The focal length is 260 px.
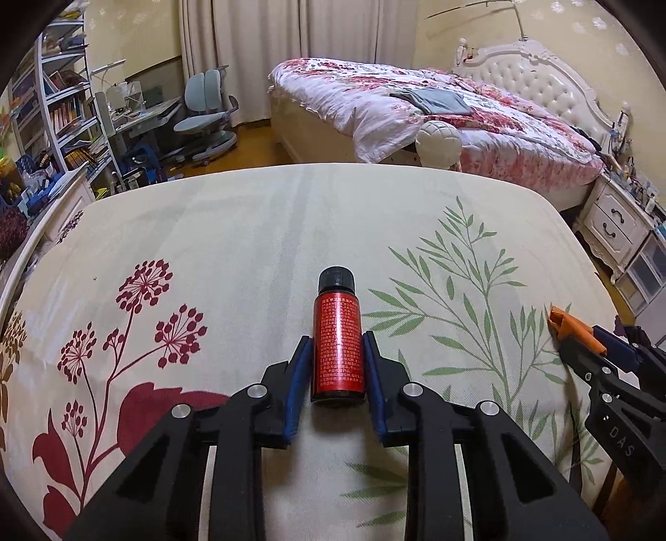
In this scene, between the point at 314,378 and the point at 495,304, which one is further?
the point at 495,304

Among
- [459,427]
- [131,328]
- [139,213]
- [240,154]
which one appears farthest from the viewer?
[240,154]

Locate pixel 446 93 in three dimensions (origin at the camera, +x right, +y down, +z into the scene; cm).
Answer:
(30.1, -50.0, 50.0)

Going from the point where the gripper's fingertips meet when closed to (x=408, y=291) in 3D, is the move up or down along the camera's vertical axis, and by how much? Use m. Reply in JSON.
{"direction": "up", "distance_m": 0.028}

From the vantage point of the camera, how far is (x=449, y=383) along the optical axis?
11.4 cm

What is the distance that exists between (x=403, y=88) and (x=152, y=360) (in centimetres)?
81.8

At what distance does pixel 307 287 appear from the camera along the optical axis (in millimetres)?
155

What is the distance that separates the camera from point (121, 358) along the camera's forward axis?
4.66 inches

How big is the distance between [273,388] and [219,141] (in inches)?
91.83

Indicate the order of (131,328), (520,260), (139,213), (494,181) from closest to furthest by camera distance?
(131,328)
(520,260)
(139,213)
(494,181)

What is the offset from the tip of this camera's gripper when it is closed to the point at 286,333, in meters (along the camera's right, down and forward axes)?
(-0.026, -0.006, 0.005)

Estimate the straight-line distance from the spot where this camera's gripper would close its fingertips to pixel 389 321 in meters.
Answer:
0.03

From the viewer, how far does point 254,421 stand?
6.5 cm

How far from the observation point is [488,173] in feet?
1.76

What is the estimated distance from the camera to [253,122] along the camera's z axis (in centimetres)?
219.9

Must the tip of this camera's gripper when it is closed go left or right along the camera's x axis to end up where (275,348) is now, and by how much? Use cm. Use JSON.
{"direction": "left", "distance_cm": 3.1}

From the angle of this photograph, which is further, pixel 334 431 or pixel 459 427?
pixel 334 431

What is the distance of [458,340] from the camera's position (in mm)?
130

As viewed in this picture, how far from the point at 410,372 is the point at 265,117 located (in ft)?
9.18

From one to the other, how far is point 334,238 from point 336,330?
90mm

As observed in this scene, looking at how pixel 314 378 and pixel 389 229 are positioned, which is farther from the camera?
pixel 389 229

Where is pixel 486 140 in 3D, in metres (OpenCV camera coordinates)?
(0.367, -0.337, 0.471)

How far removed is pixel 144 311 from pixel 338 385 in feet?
0.48

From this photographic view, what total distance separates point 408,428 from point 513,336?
0.371 ft

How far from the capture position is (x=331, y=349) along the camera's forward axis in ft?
0.34

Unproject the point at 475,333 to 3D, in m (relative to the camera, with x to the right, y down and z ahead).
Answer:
(0.083, 0.032, 0.132)

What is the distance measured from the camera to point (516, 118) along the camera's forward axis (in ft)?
2.07
